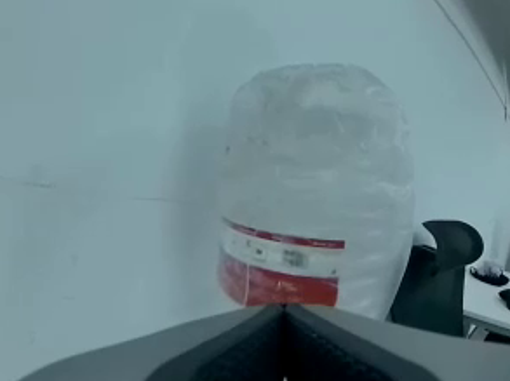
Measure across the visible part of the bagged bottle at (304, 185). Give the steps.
Physical size ≈ 21.7 cm
Endpoints: (222, 178), (413, 196)
Size in pixels = √((413 - 222)² + (196 - 178)²) = 192 px
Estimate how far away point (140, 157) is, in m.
0.356
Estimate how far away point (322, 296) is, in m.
0.257
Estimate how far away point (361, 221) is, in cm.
26.0
